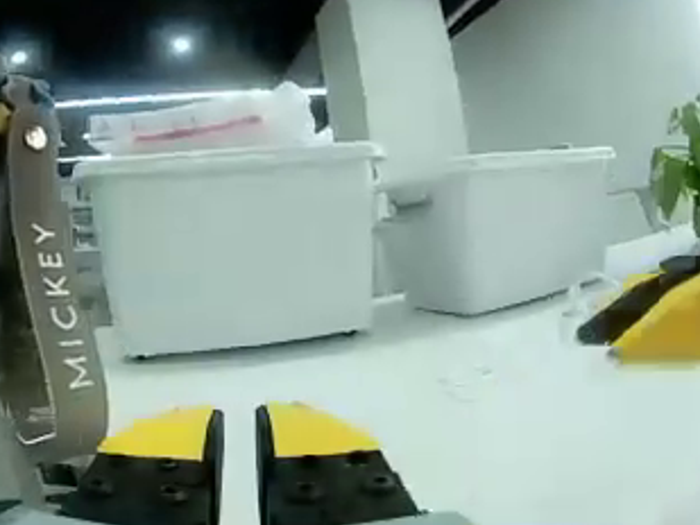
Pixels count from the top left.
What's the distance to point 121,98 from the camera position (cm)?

Looks like 429.1 centimeters.

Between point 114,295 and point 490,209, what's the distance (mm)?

Around 548 millimeters.

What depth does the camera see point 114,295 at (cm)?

Its depth is about 58.7 centimeters.

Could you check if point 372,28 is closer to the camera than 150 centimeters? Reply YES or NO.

NO

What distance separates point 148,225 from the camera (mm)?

It's roughly 580 millimeters from the lens.

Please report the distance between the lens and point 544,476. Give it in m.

Somewhere near 0.255 meters.

